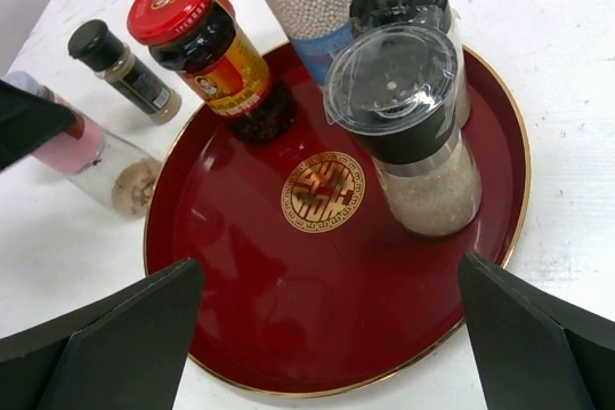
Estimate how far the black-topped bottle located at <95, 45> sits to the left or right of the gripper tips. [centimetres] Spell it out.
left twenty centimetres
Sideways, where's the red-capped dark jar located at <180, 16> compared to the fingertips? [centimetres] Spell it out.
left ten centimetres
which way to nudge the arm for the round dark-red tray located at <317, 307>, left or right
left
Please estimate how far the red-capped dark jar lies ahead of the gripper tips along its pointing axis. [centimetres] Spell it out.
nineteen centimetres
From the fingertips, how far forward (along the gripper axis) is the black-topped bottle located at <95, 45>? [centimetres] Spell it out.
twenty-seven centimetres
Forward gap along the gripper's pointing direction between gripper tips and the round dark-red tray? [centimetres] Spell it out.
seven centimetres
